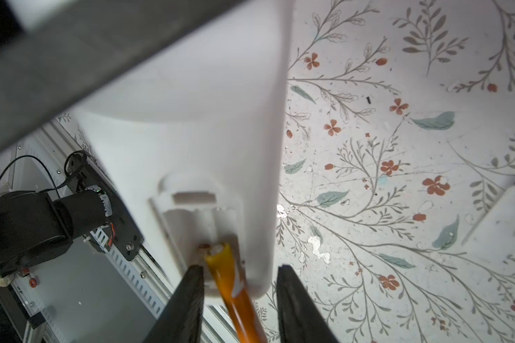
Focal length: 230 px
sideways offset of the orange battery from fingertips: left: 0.1 inches
